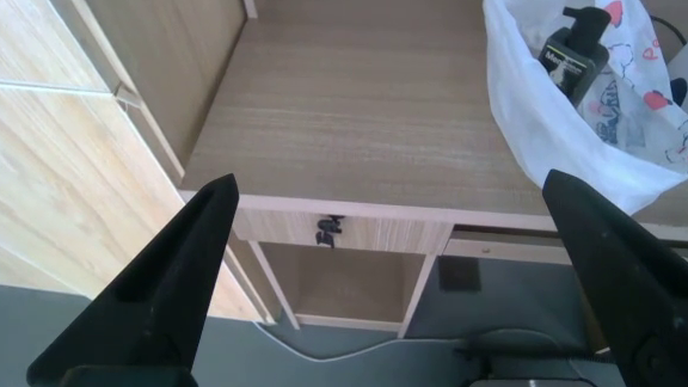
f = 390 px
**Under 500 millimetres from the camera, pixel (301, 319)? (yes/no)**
No.

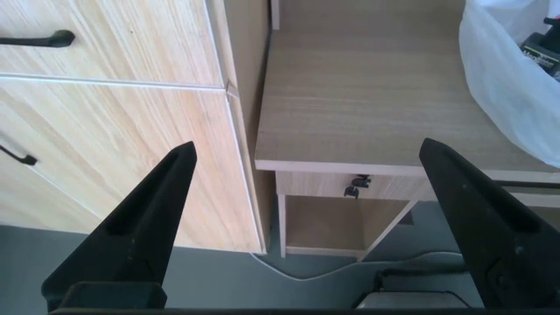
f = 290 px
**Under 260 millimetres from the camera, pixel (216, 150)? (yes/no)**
No.

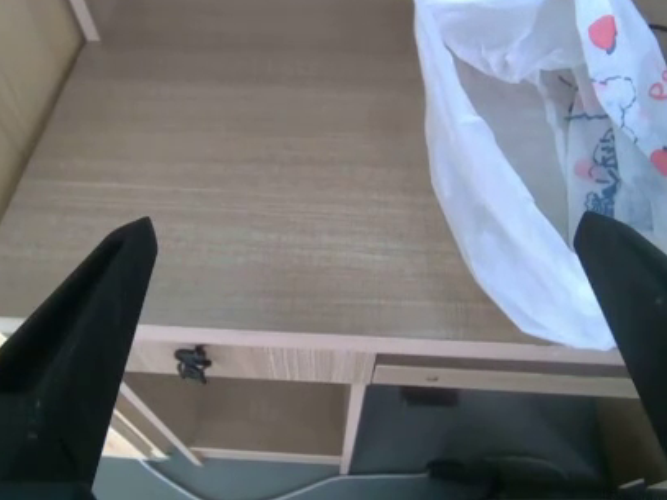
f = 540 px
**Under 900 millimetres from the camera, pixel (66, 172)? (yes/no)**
Yes.

